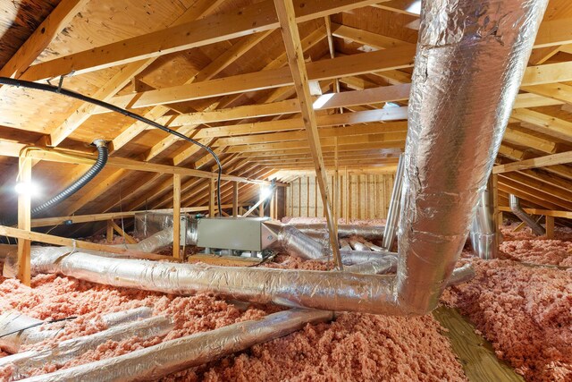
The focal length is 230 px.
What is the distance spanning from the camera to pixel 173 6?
1.45 metres

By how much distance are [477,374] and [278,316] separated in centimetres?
122

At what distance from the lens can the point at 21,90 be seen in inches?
63.6

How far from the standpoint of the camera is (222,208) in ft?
22.7

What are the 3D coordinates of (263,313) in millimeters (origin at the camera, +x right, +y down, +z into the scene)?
(-153, 820, 1563)

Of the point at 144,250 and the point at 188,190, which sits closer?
the point at 144,250

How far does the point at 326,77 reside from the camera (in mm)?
1607

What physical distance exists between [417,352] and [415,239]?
943 millimetres

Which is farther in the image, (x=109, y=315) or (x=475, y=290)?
(x=475, y=290)

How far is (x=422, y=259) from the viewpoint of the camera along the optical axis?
0.97 m

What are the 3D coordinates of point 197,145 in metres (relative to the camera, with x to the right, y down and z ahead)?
(-1.11, -0.57, 2.93)

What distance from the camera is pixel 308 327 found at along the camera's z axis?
1.45 m

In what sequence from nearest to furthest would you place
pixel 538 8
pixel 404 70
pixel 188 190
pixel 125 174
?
pixel 538 8 → pixel 404 70 → pixel 125 174 → pixel 188 190

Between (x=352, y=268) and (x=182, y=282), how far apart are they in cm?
147

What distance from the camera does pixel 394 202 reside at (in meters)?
3.28

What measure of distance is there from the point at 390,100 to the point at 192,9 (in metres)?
1.50

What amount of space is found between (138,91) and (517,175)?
5090 millimetres

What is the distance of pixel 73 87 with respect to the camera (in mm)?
1741

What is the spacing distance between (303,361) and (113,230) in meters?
4.88

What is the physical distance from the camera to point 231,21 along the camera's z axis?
117 cm

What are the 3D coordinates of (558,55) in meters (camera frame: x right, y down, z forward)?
(1.99, -0.99, 1.71)

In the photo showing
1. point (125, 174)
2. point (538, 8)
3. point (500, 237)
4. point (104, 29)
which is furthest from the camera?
point (500, 237)
